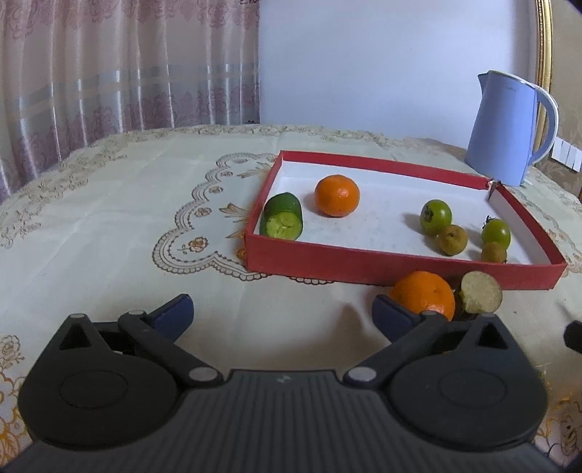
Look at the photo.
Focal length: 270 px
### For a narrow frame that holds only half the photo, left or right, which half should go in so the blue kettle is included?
right

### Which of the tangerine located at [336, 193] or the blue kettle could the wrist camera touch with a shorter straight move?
the tangerine

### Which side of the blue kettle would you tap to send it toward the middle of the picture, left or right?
right

